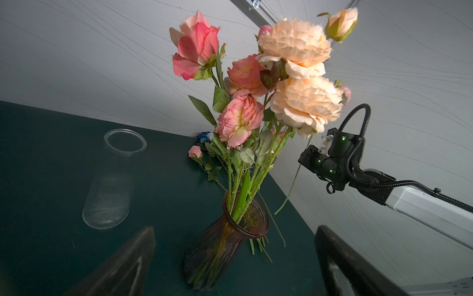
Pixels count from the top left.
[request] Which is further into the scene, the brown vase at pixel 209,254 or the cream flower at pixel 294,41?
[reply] the brown vase
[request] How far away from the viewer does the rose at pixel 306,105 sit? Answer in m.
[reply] 0.165 metres
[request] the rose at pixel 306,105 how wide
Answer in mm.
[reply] 68 millimetres
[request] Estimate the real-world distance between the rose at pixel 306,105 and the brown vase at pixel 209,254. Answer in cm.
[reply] 30.7 centimetres
